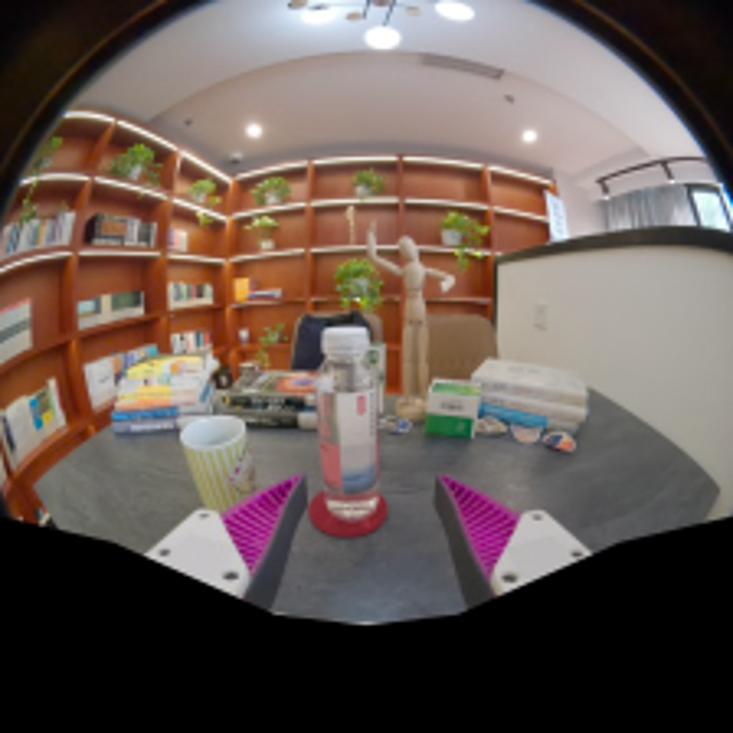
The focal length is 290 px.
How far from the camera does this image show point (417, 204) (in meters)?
2.25

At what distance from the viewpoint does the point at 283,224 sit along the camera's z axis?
2461 mm

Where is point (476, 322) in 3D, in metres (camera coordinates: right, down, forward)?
(0.456, -0.180, 1.143)

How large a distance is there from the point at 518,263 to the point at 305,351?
1.01 m

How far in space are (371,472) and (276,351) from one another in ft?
8.75

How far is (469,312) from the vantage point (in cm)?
259.5

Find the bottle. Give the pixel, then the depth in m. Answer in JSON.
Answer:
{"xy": [348, 430], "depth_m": 0.233}

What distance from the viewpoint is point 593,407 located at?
513 mm

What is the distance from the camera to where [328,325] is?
1.17m

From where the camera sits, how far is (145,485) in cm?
27.4

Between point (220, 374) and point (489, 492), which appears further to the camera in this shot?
point (220, 374)

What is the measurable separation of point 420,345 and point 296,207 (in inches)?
93.89

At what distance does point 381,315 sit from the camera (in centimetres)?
255.2

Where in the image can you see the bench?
(132, 492)

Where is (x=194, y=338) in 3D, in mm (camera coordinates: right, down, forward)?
(-1543, -233, 2199)

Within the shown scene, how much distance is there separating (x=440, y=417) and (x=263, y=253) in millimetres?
2493

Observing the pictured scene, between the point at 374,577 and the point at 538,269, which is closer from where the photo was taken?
the point at 374,577

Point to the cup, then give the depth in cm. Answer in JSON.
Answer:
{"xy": [217, 463], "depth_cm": 24.1}

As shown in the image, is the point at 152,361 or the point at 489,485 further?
the point at 152,361

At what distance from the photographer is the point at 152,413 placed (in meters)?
0.44
